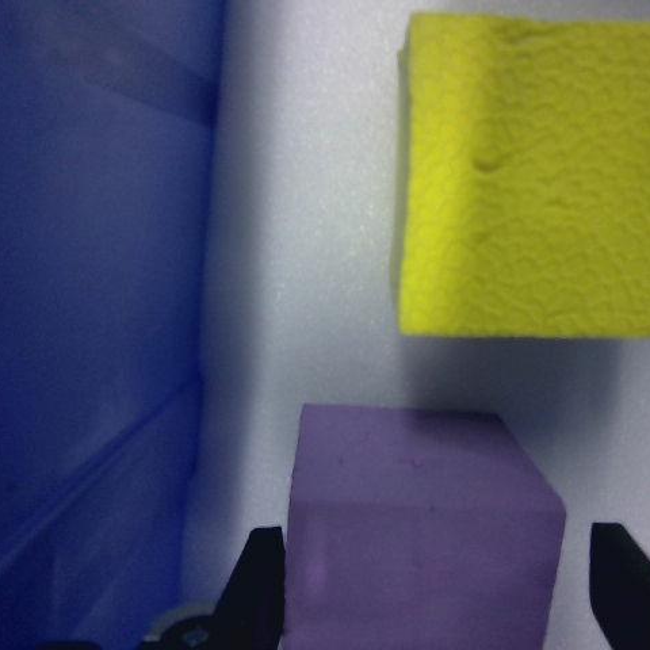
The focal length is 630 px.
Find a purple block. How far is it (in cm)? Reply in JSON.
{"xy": [421, 520], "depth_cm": 13.2}
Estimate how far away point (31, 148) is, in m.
0.096
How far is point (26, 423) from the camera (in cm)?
10.3
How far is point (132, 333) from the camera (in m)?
0.140
